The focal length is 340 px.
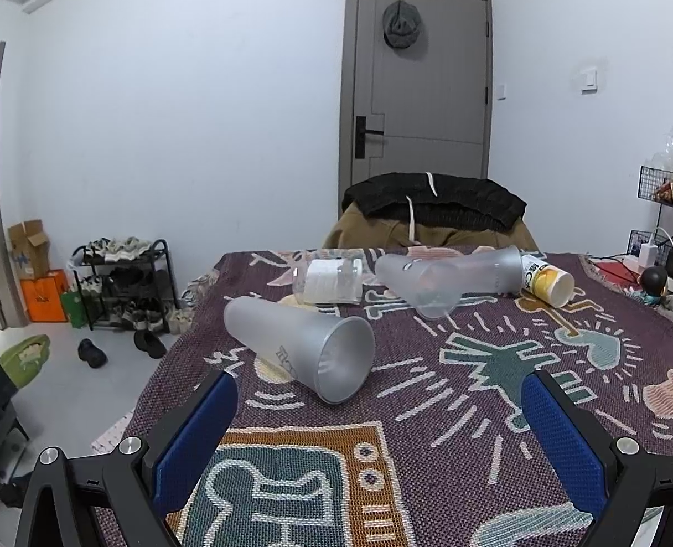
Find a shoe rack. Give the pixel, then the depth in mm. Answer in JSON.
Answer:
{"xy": [125, 280], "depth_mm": 1724}

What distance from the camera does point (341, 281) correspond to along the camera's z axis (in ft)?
1.647

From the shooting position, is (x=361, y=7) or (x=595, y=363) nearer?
(x=595, y=363)

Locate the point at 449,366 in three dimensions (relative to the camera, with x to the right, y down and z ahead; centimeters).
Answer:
(13.1, 11.0, 37.3)

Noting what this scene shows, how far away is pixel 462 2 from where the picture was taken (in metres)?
1.460

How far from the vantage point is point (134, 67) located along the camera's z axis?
1462 millimetres

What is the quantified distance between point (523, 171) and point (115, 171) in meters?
2.302

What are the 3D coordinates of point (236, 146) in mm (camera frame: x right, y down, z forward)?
(-560, -683, 1722)

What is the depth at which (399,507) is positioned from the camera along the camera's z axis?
0.207 meters

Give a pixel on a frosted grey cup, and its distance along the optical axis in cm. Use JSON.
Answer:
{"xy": [299, 350], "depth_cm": 30.8}

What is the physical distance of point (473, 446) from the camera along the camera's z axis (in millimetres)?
257

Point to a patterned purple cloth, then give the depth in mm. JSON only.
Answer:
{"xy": [429, 413], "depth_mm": 303}

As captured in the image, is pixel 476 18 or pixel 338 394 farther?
pixel 476 18

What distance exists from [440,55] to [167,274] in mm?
2044

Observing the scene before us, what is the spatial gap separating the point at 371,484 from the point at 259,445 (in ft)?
0.340

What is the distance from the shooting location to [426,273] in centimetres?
45.6

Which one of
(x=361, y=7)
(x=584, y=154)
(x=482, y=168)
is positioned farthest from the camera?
(x=482, y=168)

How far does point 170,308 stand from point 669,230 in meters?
2.392

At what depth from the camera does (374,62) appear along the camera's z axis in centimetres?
160.1

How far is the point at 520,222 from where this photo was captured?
79.9 centimetres
